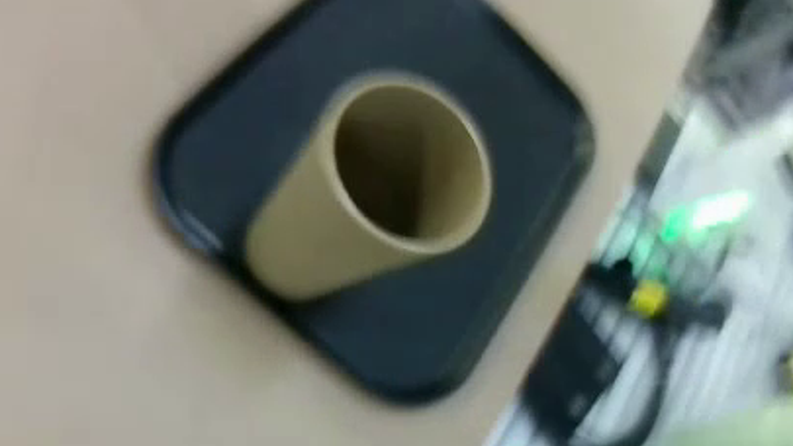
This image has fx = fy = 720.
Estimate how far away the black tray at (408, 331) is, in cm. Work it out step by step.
Physical size ≈ 25.8 cm
Edges: (250, 48), (525, 274)
Size in the image = √((525 - 250)² + (274 - 48)²) = 356 px
Depth = focal length × physical size / size in the image = 720 × 25.8 / 356 = 52.2 cm
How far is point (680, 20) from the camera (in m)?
0.705
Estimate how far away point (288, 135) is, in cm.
47.0
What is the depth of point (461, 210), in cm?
34.1
